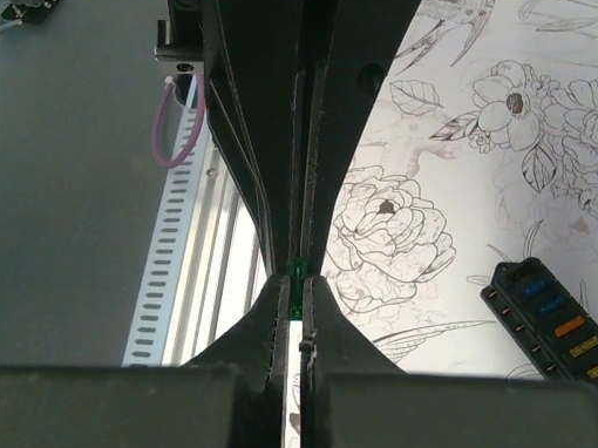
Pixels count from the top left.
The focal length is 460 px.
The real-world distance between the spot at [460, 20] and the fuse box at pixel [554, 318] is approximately 13in.
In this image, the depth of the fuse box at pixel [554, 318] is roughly 12in.
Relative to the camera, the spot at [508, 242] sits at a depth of 15in.
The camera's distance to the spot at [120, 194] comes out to 20in.
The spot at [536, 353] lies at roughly 13in from the camera.
